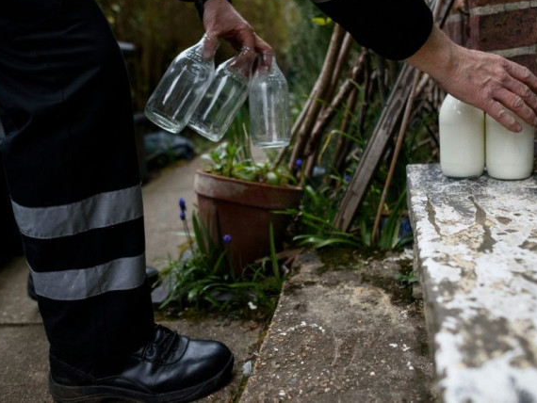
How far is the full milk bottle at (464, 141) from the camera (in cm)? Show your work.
Edges: (451, 95), (451, 177)
Real span ≈ 21.4 cm
Apparent span = 177 − 95 = 82 px
Focal length ≈ 540 px
Distance from the camera = focal length × real span / apparent span = 540 × 21.4 / 82 = 140.9 cm
